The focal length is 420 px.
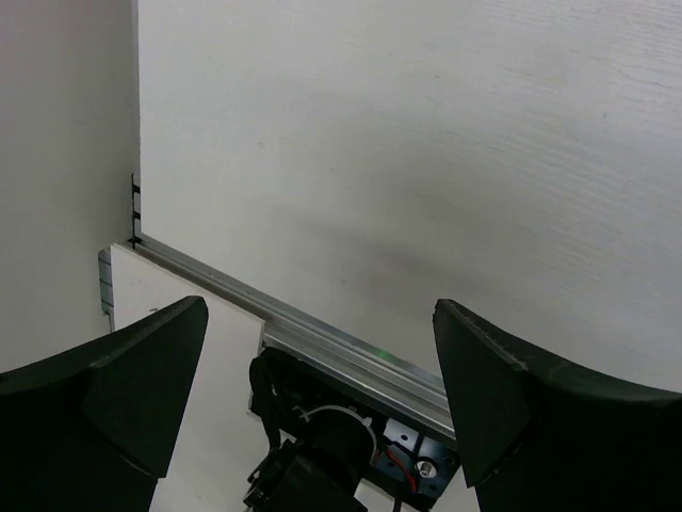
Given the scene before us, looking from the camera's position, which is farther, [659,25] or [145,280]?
[145,280]

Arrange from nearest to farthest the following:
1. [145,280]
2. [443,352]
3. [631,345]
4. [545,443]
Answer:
[545,443] → [443,352] → [631,345] → [145,280]

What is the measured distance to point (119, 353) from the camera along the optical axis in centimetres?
9.3

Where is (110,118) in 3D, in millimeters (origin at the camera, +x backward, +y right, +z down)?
(-383, -206, -130)

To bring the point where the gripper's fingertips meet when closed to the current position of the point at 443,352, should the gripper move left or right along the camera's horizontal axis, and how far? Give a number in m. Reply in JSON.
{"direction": "right", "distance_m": 0.042}

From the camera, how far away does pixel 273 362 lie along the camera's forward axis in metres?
0.396

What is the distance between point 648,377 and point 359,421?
0.210 meters

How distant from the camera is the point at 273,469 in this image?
0.281m

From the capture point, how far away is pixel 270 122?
0.997 ft

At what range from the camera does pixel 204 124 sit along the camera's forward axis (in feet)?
1.082

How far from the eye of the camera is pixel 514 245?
0.867ft

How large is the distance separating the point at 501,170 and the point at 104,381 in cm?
23.5

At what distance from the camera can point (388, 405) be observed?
14.06 inches

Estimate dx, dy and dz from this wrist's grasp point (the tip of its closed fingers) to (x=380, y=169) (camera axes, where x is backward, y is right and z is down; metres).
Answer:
(-0.133, 0.038, -0.078)

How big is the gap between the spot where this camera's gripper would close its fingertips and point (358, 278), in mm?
178

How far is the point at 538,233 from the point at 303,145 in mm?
168

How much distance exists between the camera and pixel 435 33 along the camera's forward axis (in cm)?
23.6

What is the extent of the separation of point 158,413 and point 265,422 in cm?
32.8

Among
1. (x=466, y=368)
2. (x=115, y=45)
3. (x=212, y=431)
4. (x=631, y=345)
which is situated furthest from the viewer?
(x=212, y=431)

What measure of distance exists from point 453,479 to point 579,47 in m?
0.334

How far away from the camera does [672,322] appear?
24.3cm

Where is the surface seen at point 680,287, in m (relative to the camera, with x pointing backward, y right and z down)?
(-0.234, 0.196, 0.015)

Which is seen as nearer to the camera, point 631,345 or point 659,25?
point 659,25

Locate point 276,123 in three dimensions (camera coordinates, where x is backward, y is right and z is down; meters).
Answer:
(-0.302, -0.041, -0.099)

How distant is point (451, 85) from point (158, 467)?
9.30 inches

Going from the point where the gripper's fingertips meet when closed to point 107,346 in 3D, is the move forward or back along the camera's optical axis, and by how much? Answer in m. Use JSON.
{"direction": "back", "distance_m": 0.052}
